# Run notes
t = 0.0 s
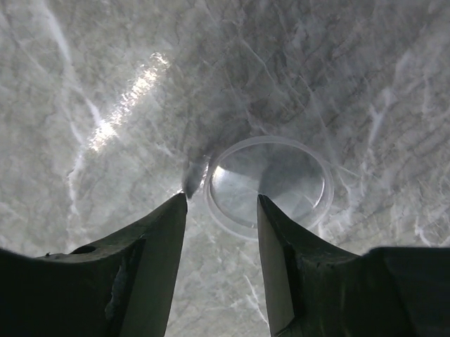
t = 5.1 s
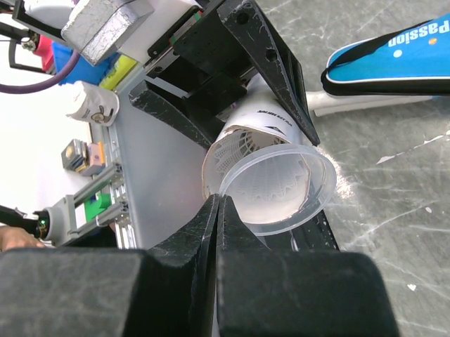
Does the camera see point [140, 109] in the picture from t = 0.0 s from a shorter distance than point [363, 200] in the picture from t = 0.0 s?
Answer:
yes
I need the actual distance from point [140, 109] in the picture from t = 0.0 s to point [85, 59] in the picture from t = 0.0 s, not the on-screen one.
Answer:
I'd say 3.1 centimetres.
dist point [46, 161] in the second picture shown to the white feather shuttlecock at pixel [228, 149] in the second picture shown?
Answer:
About 258.3 centimetres.
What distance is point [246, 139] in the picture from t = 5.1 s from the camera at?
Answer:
Estimated at 19.6 centimetres.
